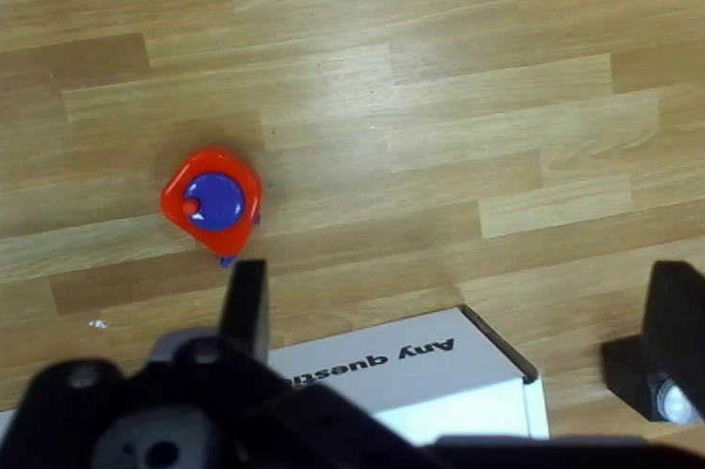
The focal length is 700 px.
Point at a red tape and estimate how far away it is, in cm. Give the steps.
Position in the image: (213, 200)
Opposite edges: (179, 168), (252, 228)
Apparent size = √((252 − 179)² + (228 − 168)²) = 94 px
True size ≈ 5.5 cm
Distance = focal length × true size / apparent size = 700 × 5.5 / 94 = 41.0 cm
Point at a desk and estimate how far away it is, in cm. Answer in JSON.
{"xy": [340, 95], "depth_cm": 42.9}
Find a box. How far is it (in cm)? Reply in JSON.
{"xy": [458, 372], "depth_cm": 37.3}
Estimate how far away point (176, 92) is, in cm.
41.4
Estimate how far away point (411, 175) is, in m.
0.45
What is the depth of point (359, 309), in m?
0.46
